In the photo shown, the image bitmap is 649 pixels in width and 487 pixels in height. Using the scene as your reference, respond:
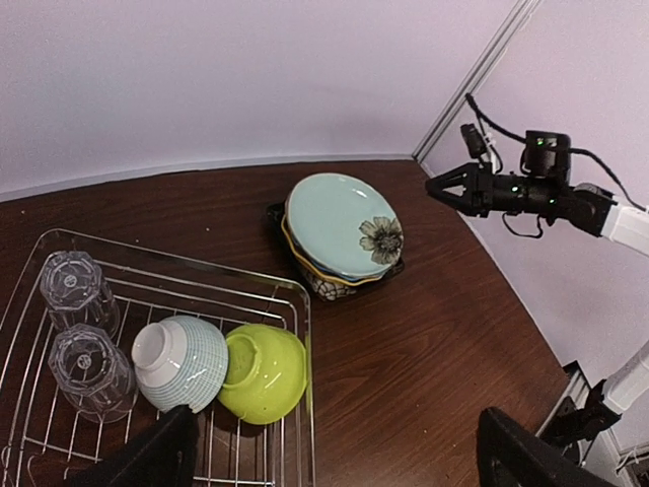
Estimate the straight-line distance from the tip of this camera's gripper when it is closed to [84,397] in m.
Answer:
0.251

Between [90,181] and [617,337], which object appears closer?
[90,181]

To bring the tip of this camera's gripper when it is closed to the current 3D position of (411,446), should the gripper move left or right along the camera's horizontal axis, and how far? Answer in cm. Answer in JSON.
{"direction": "right", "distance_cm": 10.6}

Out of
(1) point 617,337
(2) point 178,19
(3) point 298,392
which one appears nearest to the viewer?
(3) point 298,392

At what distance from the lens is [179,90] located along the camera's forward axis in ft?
1.476

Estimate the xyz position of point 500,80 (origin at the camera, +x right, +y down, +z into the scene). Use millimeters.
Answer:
(413, -428, 703)

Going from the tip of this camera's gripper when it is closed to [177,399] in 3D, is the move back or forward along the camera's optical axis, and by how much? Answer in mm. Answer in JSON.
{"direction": "forward", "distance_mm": 184}

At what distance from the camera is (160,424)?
3.00 inches

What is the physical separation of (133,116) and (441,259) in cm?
62.8

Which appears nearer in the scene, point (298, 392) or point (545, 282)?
point (298, 392)

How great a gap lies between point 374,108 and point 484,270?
17.24 inches

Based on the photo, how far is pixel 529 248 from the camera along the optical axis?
0.739 metres

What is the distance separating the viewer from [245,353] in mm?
320

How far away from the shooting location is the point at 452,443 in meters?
0.438

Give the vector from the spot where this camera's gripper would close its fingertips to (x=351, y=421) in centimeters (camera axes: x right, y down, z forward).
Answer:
(2.2, 16.5, 31.6)

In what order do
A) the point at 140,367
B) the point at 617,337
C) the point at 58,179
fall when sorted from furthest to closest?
the point at 617,337
the point at 58,179
the point at 140,367

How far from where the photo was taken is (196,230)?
48.8 centimetres

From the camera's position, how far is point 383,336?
1.675 feet

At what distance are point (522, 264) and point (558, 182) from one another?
409mm

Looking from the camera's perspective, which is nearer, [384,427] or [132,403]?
[132,403]

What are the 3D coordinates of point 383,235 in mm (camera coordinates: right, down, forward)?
(82, -30, 558)

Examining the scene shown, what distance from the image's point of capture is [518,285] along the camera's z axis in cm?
78.0

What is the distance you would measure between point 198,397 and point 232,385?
0.036 meters

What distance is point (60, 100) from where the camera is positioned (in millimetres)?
342

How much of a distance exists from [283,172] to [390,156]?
35.9 cm

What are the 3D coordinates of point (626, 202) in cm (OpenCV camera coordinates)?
(40.4, -7.1, 34.9)

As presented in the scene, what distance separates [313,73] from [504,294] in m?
0.611
